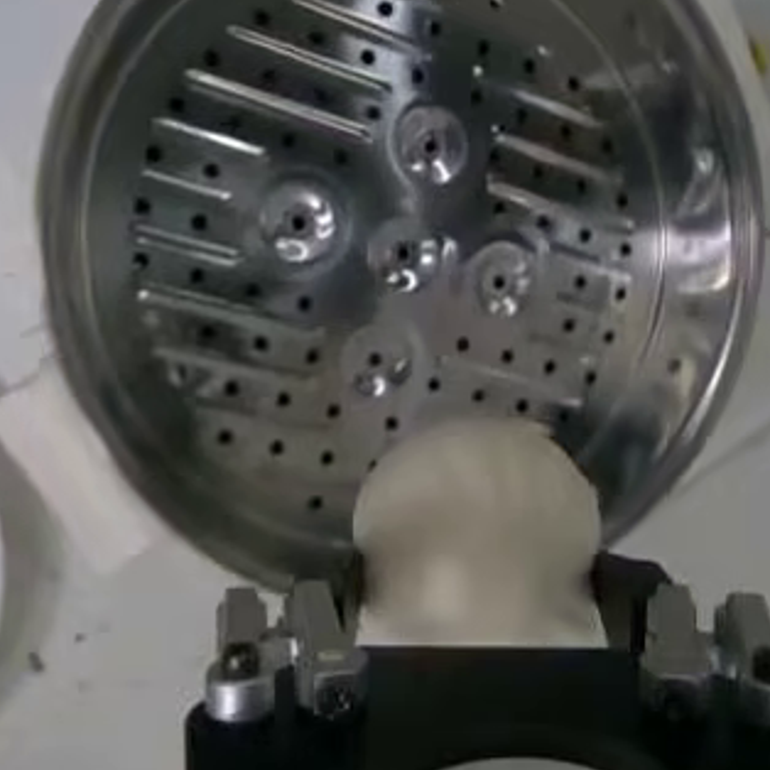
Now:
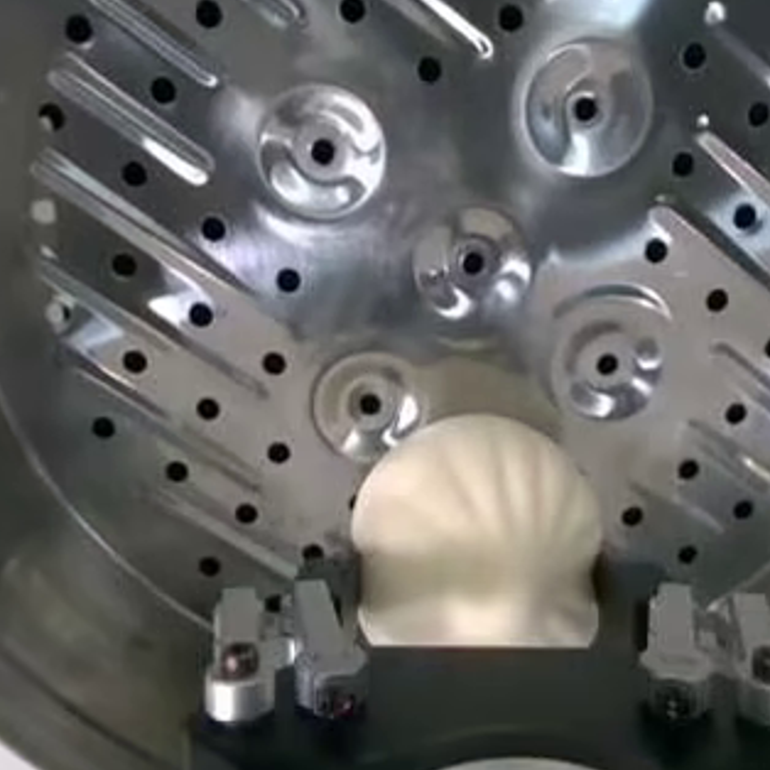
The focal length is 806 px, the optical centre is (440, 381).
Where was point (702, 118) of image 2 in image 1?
[493, 128]
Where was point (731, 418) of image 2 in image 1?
[579, 285]
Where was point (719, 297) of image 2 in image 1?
[543, 219]
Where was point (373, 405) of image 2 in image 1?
[378, 358]
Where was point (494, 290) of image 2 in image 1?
[421, 262]
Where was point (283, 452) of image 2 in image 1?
[336, 410]
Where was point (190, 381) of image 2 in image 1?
[267, 387]
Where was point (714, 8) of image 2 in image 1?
[476, 69]
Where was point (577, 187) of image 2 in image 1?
[443, 189]
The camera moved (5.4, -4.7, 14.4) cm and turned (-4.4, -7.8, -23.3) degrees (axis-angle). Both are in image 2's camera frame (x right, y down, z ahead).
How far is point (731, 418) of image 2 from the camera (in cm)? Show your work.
In image 1: (579, 285)
Lens distortion: small
Without the rotation = (579, 285) rotated by (4.4, 7.8, 23.3) degrees = (735, 307)
Disparity in y = 307 - 418 = -111 px
Pixels from centre = 307 - 381 = -74 px
Depth = (focal length * move down - pixels from centre * move ahead) / disparity = (806 * (-4.7) - (-74) * 14.4) / (-111) = (-3788.2 - (-1065.6)) / (-111) = -2722.6 / (-111) = 24.5 cm
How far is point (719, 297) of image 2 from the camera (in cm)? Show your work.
In image 1: (543, 219)
Lens distortion: small
Without the rotation = (543, 219) rotated by (4.4, 7.8, 23.3) degrees = (729, 229)
Disparity in y = 229 - 297 = -68 px
Pixels from centre = 229 - 381 = -152 px
Depth = (focal length * move down - pixels from centre * move ahead) / disparity = (806 * (-4.7) - (-152) * 14.4) / (-68) = (-3788.2 - (-2188.8)) / (-68) = -1599.4 / (-68) = 23.5 cm
